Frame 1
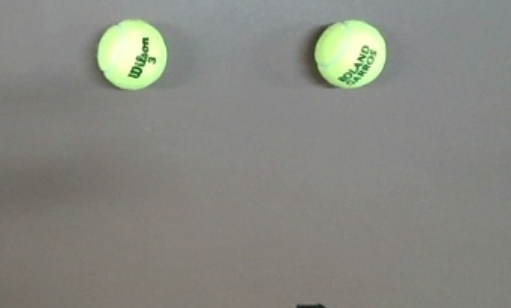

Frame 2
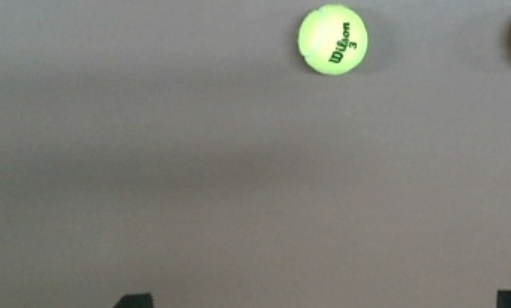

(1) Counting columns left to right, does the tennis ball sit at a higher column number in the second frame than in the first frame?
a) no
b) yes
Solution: b) yes
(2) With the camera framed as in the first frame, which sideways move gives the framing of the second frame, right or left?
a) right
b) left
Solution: b) left
